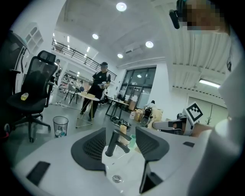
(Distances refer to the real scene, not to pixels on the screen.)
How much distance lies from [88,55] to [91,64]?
1.22 meters

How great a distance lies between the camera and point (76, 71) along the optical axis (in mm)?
4473

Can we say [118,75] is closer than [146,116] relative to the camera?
No

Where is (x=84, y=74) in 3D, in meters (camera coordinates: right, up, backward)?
(-3.868, 2.452, -5.101)

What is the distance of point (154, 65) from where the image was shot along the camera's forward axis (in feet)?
13.54

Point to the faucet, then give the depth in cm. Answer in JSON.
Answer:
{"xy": [114, 142], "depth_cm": 28.5}

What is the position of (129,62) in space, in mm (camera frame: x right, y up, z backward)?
(822, 3967, -5736)

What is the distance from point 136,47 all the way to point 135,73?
99.78 inches

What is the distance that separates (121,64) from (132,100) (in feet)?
15.56

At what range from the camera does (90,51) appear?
184.34 inches

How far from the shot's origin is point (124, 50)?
4546 millimetres

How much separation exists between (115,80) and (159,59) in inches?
203.90

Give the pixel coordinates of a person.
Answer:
[100,82]

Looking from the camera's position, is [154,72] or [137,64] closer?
[154,72]

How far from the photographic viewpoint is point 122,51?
15.926 ft

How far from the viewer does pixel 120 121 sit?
1957mm

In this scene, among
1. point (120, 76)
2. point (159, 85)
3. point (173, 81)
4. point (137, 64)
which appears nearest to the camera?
point (173, 81)

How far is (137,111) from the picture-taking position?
3.56 meters

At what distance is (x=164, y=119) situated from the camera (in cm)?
287.5
